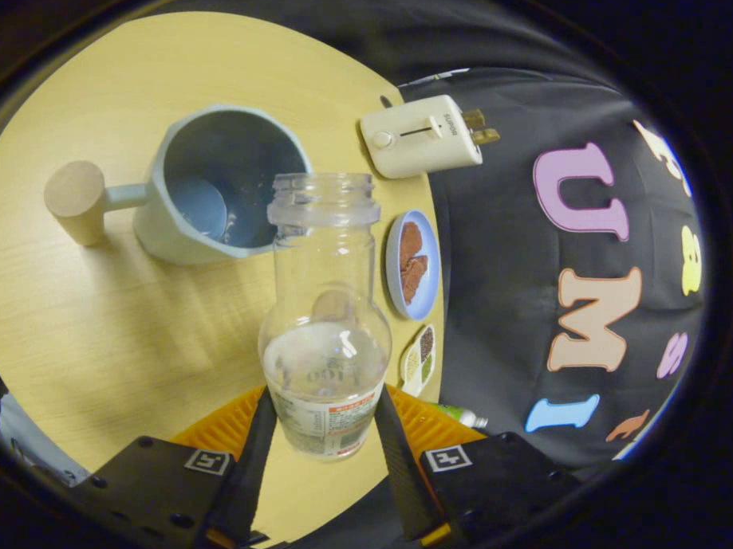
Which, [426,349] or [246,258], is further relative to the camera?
[426,349]

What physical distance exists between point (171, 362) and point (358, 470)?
41.9cm

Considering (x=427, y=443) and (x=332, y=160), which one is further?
(x=332, y=160)

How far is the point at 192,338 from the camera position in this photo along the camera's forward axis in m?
0.18

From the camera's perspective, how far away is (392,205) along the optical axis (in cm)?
44.5

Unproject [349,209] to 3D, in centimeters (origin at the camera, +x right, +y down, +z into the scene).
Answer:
(-0.5, -2.5, 8.6)

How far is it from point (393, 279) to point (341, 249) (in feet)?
1.03

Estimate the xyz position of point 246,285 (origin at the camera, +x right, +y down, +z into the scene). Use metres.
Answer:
(-0.113, 0.011, 0.229)

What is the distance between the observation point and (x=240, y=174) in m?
0.17

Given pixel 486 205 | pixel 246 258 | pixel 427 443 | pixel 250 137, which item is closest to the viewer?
pixel 427 443

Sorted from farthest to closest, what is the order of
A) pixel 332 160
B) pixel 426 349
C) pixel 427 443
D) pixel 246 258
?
1. pixel 426 349
2. pixel 332 160
3. pixel 246 258
4. pixel 427 443

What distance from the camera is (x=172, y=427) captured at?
147 millimetres

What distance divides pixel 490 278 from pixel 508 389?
1.325 feet

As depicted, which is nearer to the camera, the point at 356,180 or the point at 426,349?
the point at 356,180

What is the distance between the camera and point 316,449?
112 mm

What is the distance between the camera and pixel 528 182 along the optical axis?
0.58m

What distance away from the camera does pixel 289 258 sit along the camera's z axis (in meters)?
0.09

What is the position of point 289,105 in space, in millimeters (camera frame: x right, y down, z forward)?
(-93, -271, 276)

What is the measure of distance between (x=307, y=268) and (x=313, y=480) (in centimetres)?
40.7

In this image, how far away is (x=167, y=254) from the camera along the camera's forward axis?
0.451 feet

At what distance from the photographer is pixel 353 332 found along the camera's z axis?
100mm

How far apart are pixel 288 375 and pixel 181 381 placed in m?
0.16

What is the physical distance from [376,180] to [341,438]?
1.363 feet
